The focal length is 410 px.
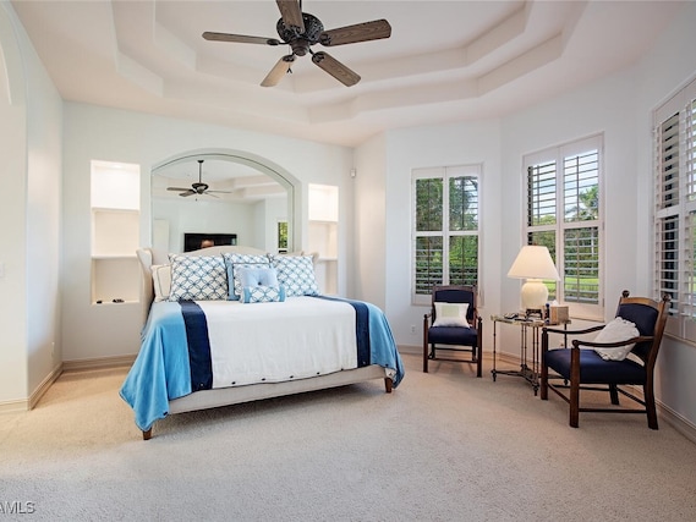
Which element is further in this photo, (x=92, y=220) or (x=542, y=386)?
(x=92, y=220)

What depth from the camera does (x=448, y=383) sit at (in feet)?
12.5

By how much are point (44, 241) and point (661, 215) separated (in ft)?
16.3

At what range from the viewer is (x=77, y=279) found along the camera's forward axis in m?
4.17

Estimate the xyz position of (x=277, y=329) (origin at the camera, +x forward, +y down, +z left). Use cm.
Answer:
(303, 51, 53)

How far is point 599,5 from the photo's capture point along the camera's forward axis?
2.73 metres

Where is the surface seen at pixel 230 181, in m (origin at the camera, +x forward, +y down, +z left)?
(5.15, -1.01, 1.50)

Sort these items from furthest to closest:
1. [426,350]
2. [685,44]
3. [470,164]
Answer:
[470,164] → [426,350] → [685,44]

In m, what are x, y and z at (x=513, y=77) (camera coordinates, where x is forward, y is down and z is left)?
(3.81, -1.70, -1.53)

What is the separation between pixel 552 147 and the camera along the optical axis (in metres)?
4.30

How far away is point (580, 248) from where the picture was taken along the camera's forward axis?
403 centimetres

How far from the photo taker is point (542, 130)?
4356 millimetres

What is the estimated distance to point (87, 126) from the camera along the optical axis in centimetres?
419

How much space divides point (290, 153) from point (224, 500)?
4.29 metres

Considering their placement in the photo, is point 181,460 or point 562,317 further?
point 562,317

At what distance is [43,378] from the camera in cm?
341

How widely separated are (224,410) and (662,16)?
420cm

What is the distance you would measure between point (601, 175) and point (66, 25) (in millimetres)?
4544

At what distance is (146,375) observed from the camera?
2.54m

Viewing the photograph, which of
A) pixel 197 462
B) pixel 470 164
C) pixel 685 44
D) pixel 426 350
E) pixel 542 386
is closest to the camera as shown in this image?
pixel 197 462

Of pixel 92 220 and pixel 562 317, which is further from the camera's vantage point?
pixel 92 220

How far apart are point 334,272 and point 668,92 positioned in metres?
3.98

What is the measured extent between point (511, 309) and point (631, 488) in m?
2.68
